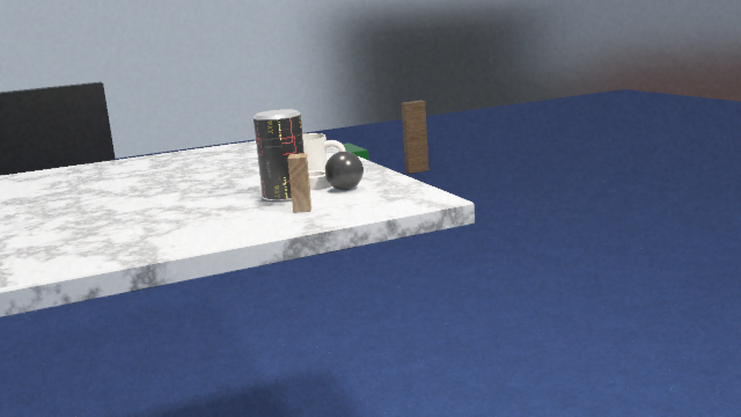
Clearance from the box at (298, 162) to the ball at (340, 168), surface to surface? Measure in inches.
2.6
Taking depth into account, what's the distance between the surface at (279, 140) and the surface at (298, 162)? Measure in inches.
2.7
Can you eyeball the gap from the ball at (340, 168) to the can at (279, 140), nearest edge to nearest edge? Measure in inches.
1.1
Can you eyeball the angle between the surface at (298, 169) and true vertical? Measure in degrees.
0
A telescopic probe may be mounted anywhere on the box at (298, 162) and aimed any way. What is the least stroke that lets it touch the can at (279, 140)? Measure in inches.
1.5
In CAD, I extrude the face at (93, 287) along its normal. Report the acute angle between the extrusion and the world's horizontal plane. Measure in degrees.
0
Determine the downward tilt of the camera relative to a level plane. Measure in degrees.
15
